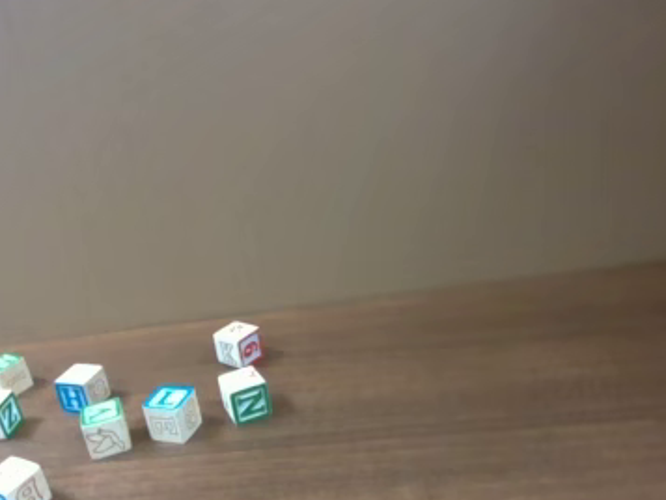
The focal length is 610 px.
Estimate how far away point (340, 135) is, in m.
0.564
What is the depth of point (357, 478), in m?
0.381
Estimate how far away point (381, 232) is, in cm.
60.5
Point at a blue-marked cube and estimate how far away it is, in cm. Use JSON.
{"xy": [83, 385], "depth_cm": 49.2}
